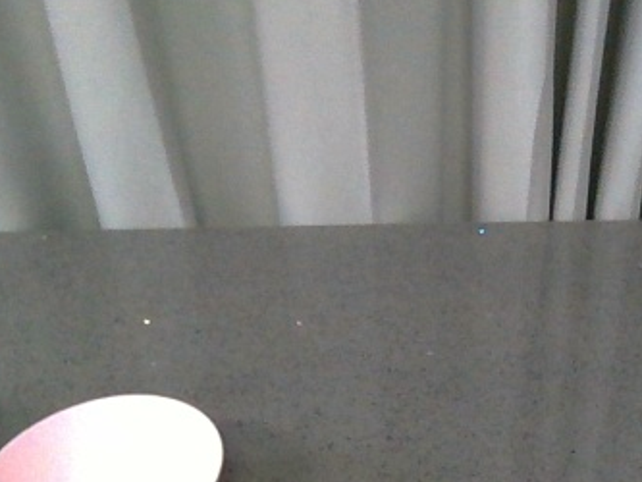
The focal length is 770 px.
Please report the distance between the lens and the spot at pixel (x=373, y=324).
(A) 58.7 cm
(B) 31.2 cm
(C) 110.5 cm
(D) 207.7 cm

A

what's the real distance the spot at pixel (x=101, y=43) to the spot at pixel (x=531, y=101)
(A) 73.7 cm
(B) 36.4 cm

B

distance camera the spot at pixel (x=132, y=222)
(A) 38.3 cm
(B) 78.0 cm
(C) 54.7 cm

B

